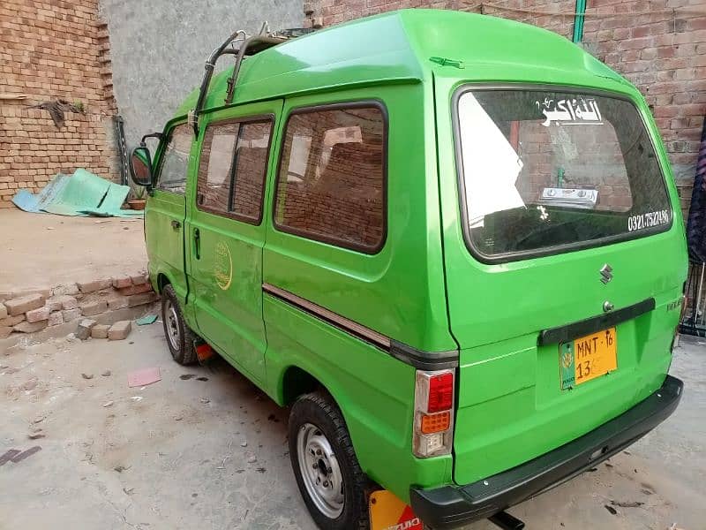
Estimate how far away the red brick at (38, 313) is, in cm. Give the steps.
Edges: (25, 319), (51, 311)
Actual span ≈ 24.3 cm
Span in the image = √((51 - 25)² + (319 - 311)²) = 27 px
Focal length ≈ 500 px
Depth = focal length × actual span / span in the image = 500 × 24.3 / 27 = 450.0 cm
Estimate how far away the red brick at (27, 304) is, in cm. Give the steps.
Edges: (6, 309), (46, 298)
Actual span ≈ 37.2 cm
Span in the image = √((46 - 6)² + (309 - 298)²) = 41 px
Depth = focal length × actual span / span in the image = 500 × 37.2 / 41 = 453.7 cm
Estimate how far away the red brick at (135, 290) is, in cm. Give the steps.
Edges: (119, 292), (151, 286)
Actual span ≈ 33.5 cm
Span in the image = √((151 - 119)² + (292 - 286)²) = 33 px
Depth = focal length × actual span / span in the image = 500 × 33.5 / 33 = 507.6 cm
